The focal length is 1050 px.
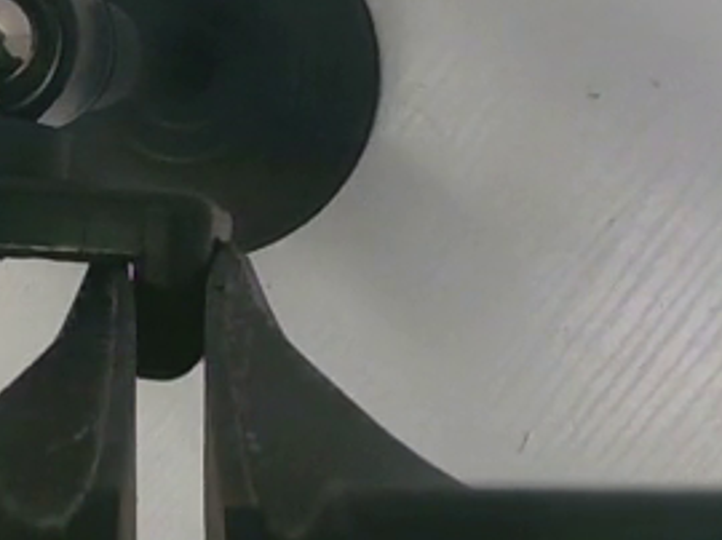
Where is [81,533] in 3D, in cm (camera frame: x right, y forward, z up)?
(-1.4, 5.1, -1.3)

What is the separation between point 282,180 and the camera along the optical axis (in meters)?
0.309

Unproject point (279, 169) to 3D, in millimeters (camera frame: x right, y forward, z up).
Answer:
(-24, 308, 30)

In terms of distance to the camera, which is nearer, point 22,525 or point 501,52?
point 22,525

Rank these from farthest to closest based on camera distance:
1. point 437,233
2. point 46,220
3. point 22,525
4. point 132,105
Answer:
point 437,233
point 132,105
point 46,220
point 22,525

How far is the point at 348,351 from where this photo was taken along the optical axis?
1.073 ft

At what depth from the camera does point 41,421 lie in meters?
0.087

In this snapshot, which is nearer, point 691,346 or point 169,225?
point 169,225

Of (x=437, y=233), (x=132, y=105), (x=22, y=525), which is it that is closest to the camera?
(x=22, y=525)

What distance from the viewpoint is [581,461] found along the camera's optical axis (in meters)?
0.322

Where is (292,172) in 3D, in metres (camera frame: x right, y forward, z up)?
(-0.020, 0.309, 0.029)

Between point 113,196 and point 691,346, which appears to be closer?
point 113,196

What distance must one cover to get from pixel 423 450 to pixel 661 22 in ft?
0.466

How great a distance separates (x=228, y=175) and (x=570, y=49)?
0.345 feet

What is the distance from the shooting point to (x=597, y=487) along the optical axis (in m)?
0.321

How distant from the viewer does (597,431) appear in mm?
320

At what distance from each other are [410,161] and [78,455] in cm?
24.5

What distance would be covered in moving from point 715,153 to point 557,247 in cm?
5.0

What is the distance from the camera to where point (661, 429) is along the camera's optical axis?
0.318 m

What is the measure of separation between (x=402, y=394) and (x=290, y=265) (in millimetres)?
51

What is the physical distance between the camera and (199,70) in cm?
29.9

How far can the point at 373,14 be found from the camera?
31.4cm

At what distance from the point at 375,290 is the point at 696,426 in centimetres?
9.6
